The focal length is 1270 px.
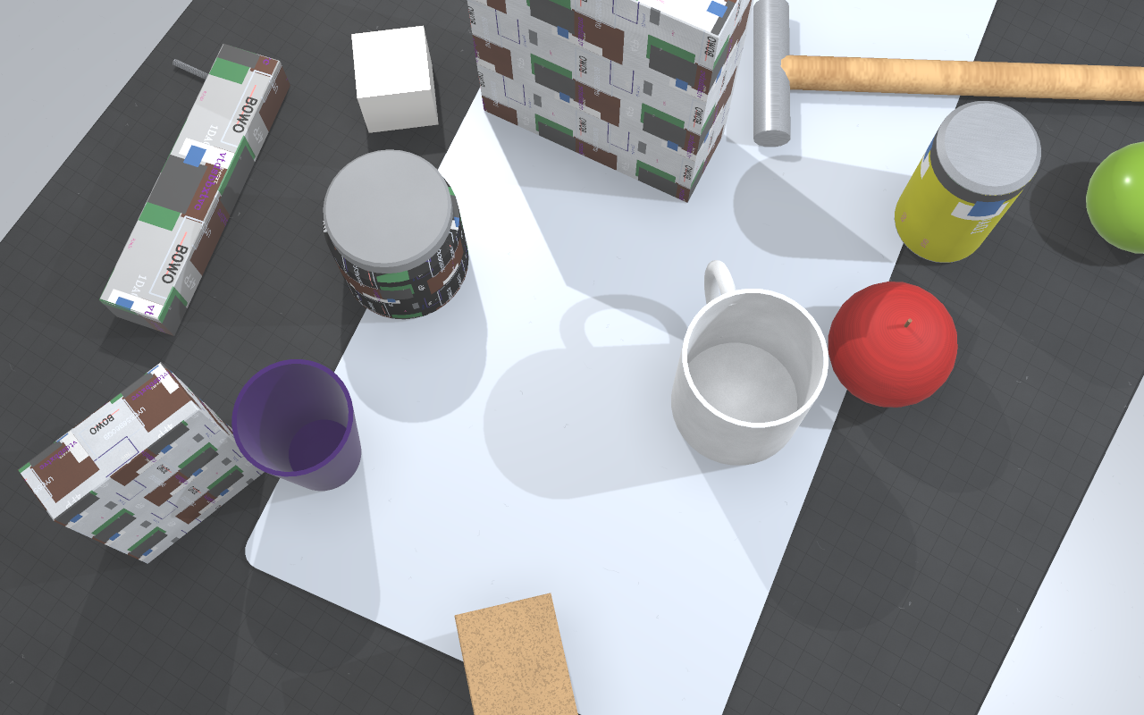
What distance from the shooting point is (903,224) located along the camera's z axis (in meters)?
0.895

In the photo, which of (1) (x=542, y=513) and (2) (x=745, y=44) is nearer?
(1) (x=542, y=513)

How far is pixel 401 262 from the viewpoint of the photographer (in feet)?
2.648

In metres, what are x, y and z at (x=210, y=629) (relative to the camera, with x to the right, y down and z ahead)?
(-0.238, 0.179, 0.837)

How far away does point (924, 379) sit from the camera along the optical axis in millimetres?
816

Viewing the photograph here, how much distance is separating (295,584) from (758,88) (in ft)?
1.570

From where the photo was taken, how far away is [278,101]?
94.5 centimetres

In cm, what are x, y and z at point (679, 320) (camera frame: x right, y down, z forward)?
(7.6, -2.6, 89.6)

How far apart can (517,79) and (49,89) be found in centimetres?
112.1

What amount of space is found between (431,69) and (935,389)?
43.0cm

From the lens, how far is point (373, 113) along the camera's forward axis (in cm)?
91.9

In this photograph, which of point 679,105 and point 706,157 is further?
point 706,157

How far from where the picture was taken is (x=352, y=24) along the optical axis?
3.194 feet

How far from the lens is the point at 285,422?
84.8 centimetres

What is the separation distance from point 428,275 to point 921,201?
1.091 feet

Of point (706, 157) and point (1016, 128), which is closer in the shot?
point (1016, 128)

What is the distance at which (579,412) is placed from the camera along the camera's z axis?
877mm
